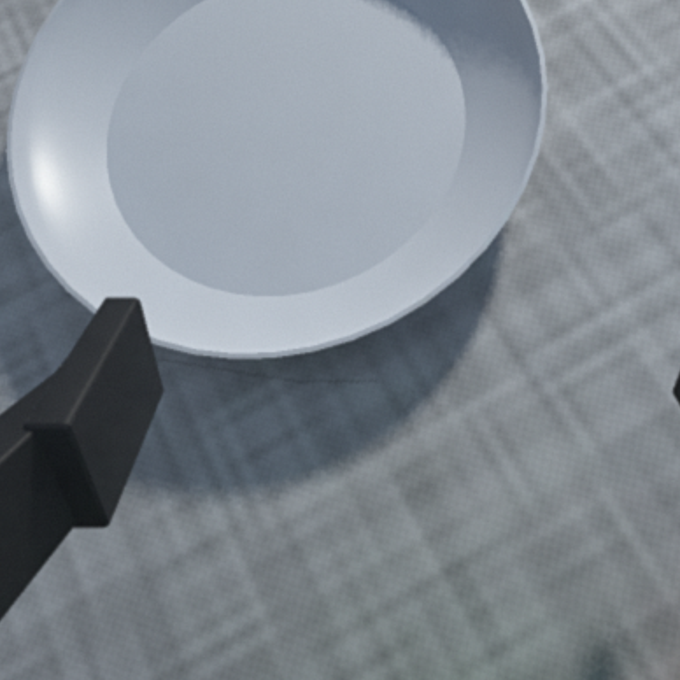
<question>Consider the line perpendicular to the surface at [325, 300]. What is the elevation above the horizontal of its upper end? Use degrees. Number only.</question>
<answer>58</answer>
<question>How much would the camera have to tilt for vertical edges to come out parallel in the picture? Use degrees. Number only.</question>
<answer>74</answer>
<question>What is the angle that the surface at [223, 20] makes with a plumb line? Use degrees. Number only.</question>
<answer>90</answer>
